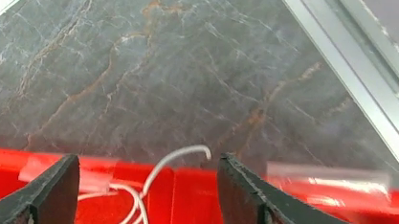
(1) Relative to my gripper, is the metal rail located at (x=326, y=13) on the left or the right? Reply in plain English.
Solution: The answer is right.
